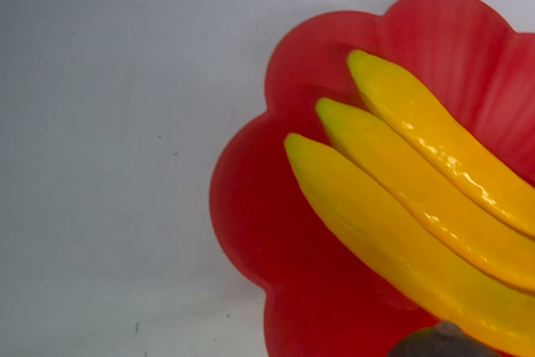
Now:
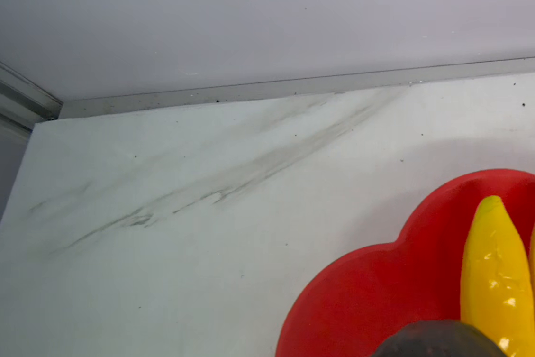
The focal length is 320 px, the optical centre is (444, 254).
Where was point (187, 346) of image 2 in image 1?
[133, 84]
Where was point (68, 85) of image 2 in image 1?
out of view
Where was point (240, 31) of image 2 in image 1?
out of view
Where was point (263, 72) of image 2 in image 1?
out of view
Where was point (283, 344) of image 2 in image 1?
[275, 59]
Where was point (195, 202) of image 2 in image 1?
out of view
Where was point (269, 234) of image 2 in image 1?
[238, 10]
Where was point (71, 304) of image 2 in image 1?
out of view
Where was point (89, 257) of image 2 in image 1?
out of view
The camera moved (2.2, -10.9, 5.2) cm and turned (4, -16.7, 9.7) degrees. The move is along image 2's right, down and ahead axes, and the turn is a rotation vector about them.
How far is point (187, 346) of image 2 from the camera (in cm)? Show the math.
In image 1: (133, 84)
Lens distortion: small, but non-square pixels can throw off triangulation
Depth by eye: about 20.2 cm
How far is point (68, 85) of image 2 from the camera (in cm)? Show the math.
In image 1: out of view, so can't triangulate
Depth by eye: about 27.3 cm
